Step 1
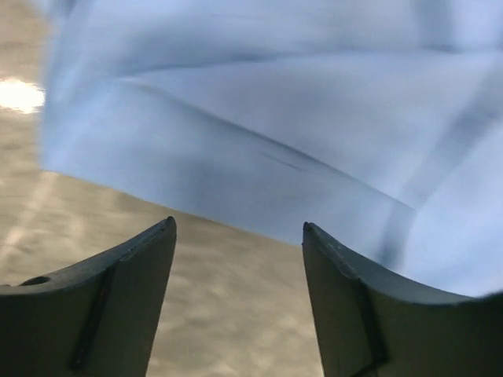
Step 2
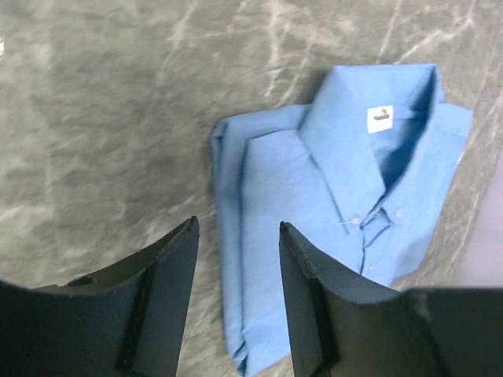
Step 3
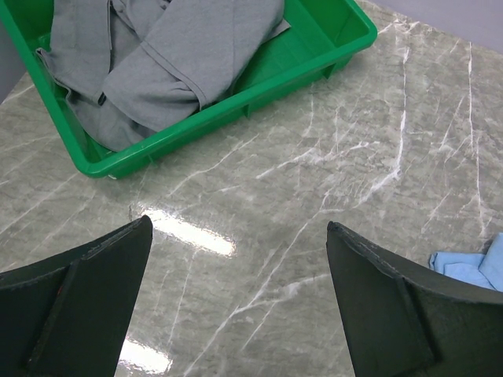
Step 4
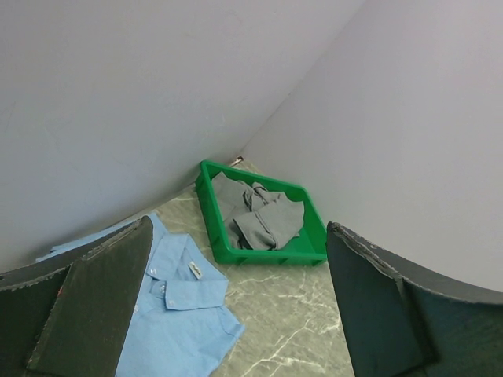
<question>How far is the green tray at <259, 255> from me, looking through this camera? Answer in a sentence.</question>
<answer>The green tray at <259, 255> appears at a camera distance of 62.2 centimeters.</answer>
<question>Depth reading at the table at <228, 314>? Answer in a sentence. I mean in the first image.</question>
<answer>The scene depth at the table at <228, 314> is 23.2 centimeters.</answer>
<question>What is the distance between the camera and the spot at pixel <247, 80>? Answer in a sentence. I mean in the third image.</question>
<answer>The distance between the lens and the spot at pixel <247, 80> is 39.8 centimeters.</answer>
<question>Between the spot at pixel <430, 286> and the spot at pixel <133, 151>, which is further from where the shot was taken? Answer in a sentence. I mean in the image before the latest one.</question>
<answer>In terms of distance to the camera, between the spot at pixel <133, 151> and the spot at pixel <430, 286> the larger belongs to the spot at pixel <133, 151>.</answer>
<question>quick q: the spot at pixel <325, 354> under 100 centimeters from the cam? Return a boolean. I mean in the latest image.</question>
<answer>True</answer>
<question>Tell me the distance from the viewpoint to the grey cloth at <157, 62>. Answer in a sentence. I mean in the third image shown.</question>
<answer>The distance from the camera to the grey cloth at <157, 62> is 32.1 centimeters.</answer>
